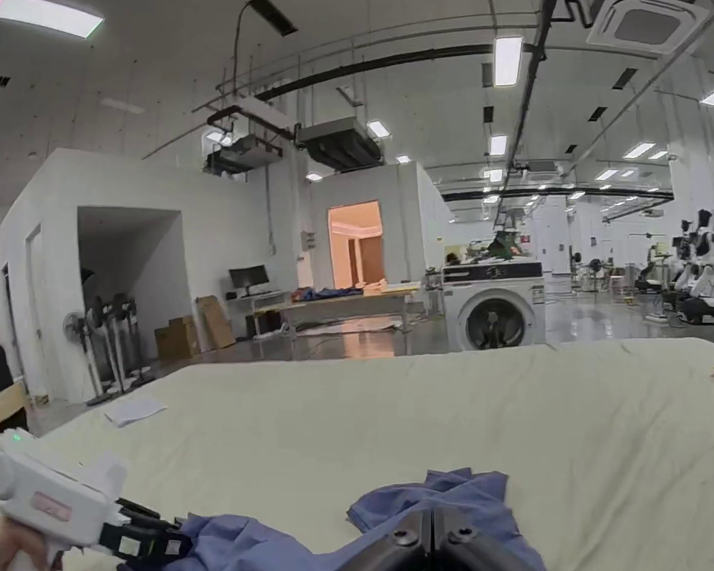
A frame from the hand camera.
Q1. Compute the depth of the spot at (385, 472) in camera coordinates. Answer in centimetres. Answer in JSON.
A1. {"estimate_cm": 42.7}

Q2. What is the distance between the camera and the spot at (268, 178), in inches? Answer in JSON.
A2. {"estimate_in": 274.9}

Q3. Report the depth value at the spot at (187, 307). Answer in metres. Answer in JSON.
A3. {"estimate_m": 5.340}

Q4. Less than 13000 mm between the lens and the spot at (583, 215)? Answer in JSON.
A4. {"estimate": true}

